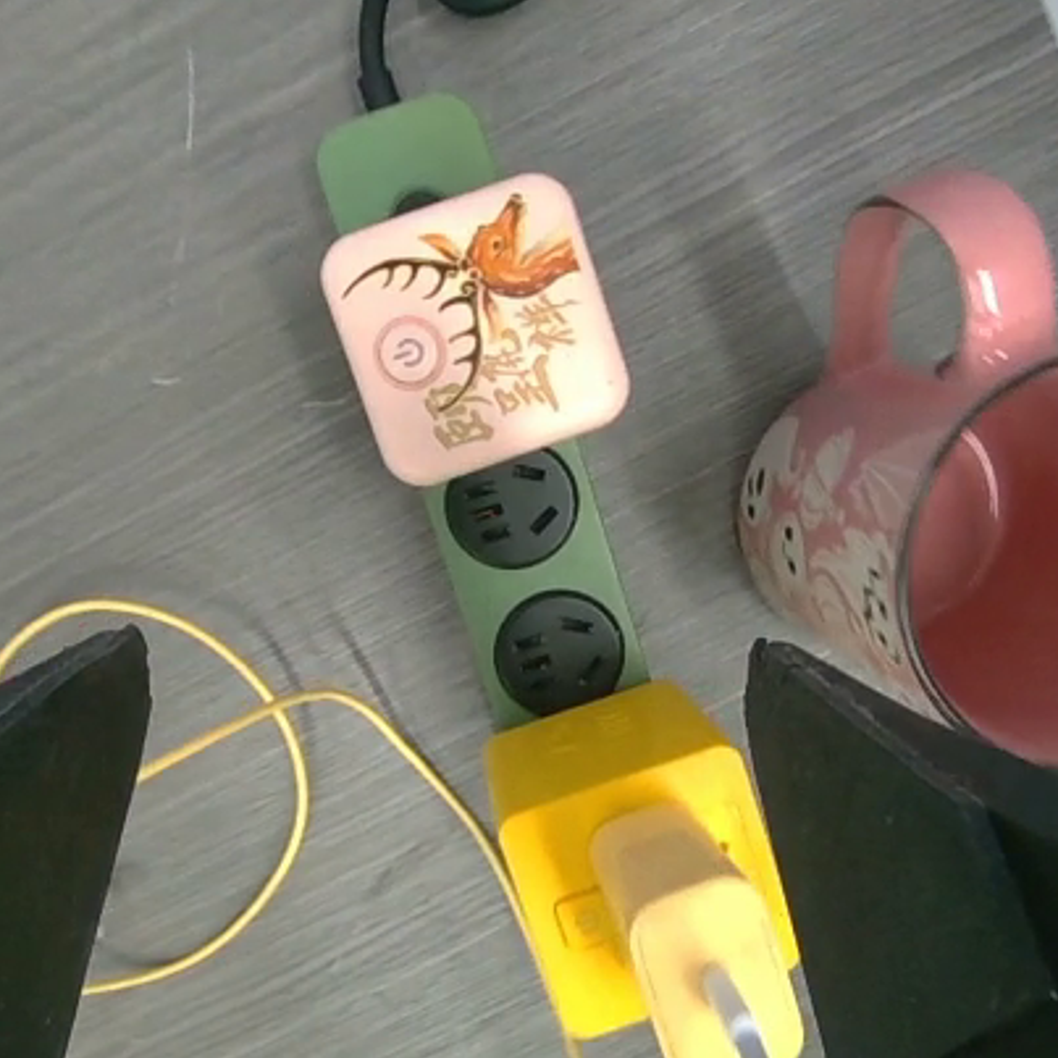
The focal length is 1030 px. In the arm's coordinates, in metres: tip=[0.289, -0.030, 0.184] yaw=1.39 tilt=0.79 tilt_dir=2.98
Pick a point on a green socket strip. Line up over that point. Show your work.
Green socket strip: at (418, 150)
Going straight down, the gripper lands at: (460, 560)
Gap right in the image ≈ -0.011 m
Gap up in the image ≈ 0.110 m
Image right, in the arm's axes = (cos(yaw), sin(yaw)) = (cos(1.39), sin(1.39)) = (0.180, 0.984)
Image up, in the arm's axes = (-sin(yaw), cos(yaw)) = (-0.984, 0.180)
Move = gap right × image right + gap up × image up = -0.011 × (0.180, 0.984) + 0.110 × (-0.984, 0.180) = (-0.110, 0.009) m
Goal = tip + move = (0.289, -0.030) + (-0.110, 0.009) = (0.179, -0.021) m
Distance to move = √((-0.110)² + 0.009²) = 0.110 m
Lined up before the move (within 0.02 m)? 0.110 ≥ 0.02, so no
